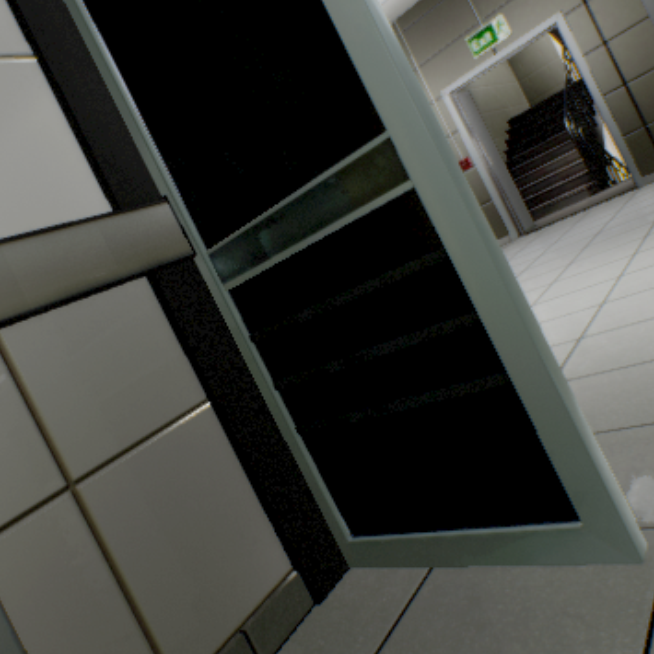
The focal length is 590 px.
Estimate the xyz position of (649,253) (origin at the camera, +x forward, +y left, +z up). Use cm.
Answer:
(381, -186, 44)

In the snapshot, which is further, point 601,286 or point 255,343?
point 601,286

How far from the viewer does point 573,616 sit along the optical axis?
1.17 meters

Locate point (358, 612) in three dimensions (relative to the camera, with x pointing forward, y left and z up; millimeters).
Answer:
(1454, -63, -688)

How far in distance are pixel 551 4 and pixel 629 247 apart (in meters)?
4.22

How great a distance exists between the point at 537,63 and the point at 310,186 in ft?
44.0

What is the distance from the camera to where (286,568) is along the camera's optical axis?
155cm

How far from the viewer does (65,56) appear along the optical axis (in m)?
1.47

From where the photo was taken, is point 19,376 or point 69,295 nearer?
point 19,376

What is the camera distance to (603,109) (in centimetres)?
715

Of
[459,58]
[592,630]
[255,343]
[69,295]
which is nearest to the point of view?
[592,630]

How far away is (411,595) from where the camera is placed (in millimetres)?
1432

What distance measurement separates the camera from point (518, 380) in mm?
1231

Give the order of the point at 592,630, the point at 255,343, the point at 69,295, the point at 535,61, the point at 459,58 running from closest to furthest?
the point at 592,630
the point at 69,295
the point at 255,343
the point at 459,58
the point at 535,61

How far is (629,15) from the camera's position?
6.76 meters

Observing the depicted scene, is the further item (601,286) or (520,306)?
(601,286)

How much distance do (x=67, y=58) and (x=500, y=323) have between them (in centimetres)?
127

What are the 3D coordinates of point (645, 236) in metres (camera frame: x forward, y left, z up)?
(4.35, -2.10, 0.61)

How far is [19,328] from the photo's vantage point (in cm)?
119

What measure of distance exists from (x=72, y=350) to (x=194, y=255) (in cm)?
44

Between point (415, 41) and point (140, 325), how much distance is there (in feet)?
25.0

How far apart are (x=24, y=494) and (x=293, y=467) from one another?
73 centimetres

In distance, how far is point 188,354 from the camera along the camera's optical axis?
1.50m
